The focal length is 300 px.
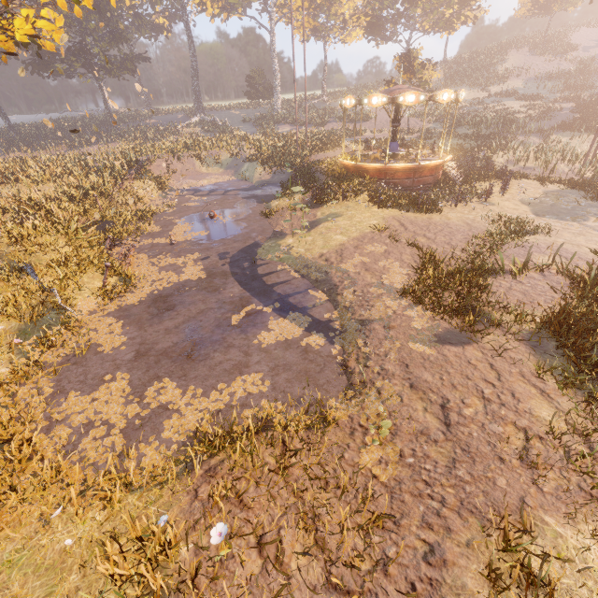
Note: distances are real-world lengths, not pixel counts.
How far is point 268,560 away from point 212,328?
5.90 meters

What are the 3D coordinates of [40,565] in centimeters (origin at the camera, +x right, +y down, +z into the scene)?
(-347, 358, 402)

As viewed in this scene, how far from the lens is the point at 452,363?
647 centimetres

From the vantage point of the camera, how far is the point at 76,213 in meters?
15.8

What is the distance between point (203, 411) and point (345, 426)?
298 centimetres

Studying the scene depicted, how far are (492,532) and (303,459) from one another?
2672 mm

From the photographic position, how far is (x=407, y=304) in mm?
8383

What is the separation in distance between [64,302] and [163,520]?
334 inches

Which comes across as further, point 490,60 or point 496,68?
point 490,60

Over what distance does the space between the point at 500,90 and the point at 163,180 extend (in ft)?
157

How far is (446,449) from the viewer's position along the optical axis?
4.96 m

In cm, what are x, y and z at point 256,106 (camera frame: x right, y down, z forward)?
(-780, -3541, 5488)

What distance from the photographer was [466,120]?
32.4 m

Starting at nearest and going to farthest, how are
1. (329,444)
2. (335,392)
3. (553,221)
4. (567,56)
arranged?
(329,444), (335,392), (553,221), (567,56)

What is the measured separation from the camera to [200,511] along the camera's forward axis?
4188 mm

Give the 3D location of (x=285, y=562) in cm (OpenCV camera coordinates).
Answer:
(-17, 338, 382)

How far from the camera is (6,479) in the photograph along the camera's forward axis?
5.24m

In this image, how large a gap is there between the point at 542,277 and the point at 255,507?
1024 centimetres

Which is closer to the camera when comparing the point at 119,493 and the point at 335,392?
the point at 119,493

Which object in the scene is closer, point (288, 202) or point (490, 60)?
point (288, 202)

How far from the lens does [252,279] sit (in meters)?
11.0

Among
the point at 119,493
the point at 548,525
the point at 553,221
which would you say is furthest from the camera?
the point at 553,221

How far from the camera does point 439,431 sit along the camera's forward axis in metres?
5.25
